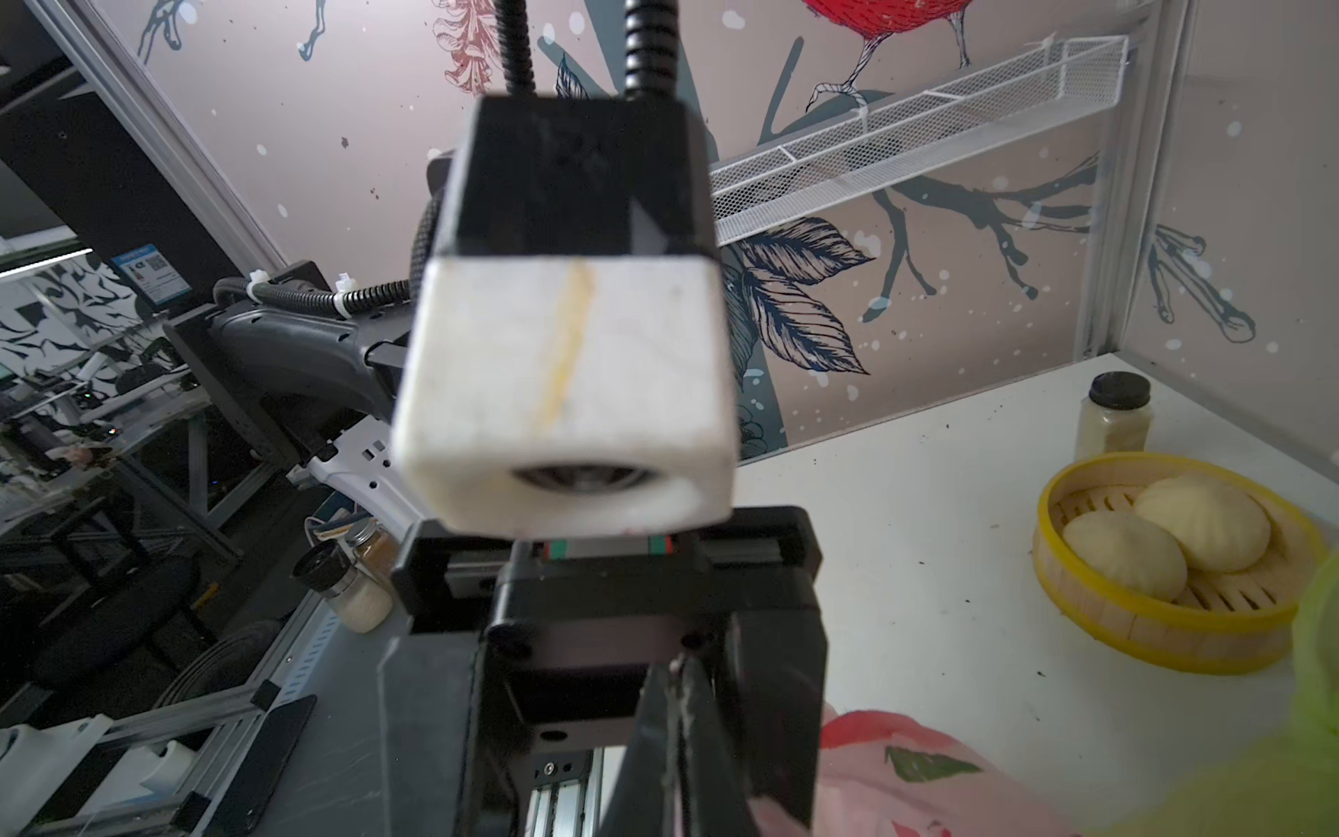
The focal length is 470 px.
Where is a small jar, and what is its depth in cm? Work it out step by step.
Position in the image: (1113, 411)
Opposite edges: (1113, 372), (1113, 451)
Size in pixels = 451 - 372 = 79 px
True size ~ 7.2 cm
Distance from the camera = focal length * true size / size in pixels = 470 * 7.2 / 79 = 42.8 cm
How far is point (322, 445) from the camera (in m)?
0.354
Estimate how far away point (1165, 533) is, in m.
0.374
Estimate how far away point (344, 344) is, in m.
0.255
